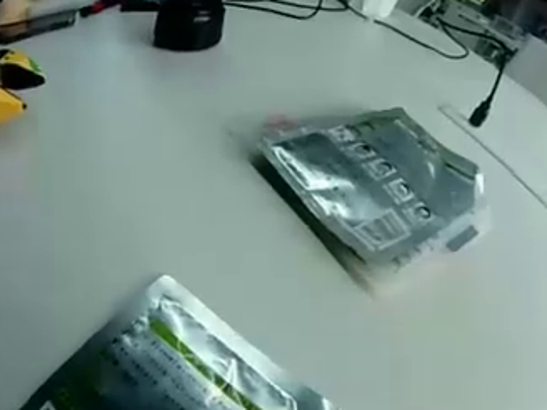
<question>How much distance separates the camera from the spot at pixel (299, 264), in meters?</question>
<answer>About 0.184 m.</answer>
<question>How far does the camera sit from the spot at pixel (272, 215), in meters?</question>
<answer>About 0.206 m.</answer>
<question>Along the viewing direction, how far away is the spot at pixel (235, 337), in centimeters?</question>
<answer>About 14.6 cm.</answer>
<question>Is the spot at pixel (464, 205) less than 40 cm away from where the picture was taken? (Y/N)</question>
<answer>Y.</answer>
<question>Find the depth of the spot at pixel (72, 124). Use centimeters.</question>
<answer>About 24.0 cm.</answer>
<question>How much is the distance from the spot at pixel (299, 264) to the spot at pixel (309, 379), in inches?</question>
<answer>About 2.5 in.</answer>
